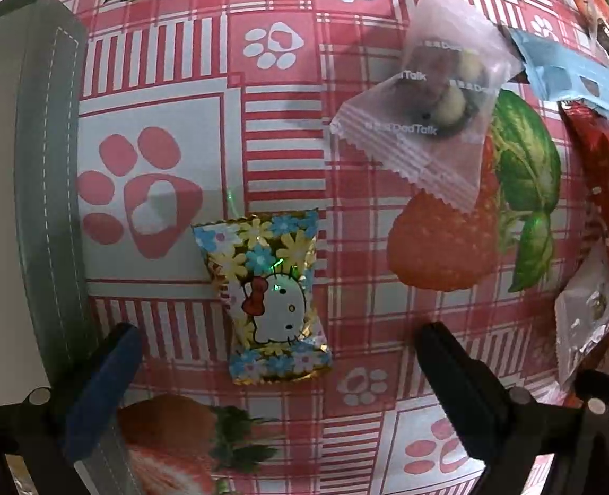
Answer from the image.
The camera is separated from the small floral candy packet @ [268, 296] by 10.4 cm.
A string stretched from the tabletop @ [276, 147] to the grey tray @ [45, 168] would measure 7.4 cm.
In camera coordinates, the frosted translucent pouch @ [435, 115] has a depth of 8.5 cm.
From the lens, the tabletop @ [276, 147] is about 10.0 cm away.
Of pixel [399, 472] and the grey tray @ [45, 168], the one nearer the lens is the grey tray @ [45, 168].
distance from the frosted translucent pouch @ [435, 115] to pixel [399, 472] is roughly 15.9 cm
Pixel [270, 318] sits 10.5 cm from the camera.
